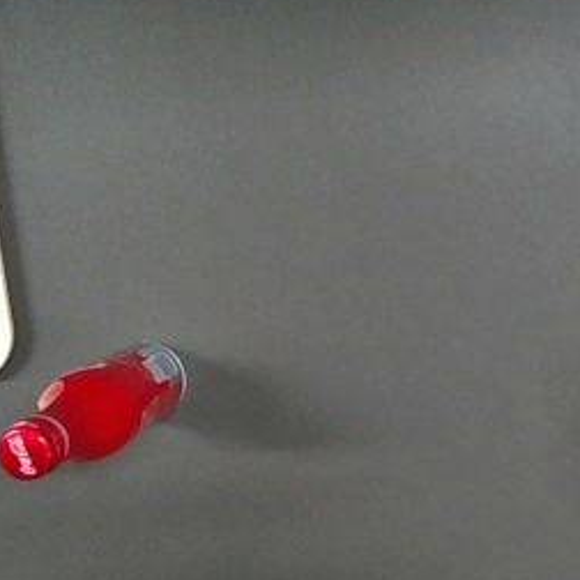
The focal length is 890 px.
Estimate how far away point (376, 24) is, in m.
0.56
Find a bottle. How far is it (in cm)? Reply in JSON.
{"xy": [107, 403], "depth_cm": 47.4}
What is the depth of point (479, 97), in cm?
56.6
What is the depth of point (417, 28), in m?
0.56
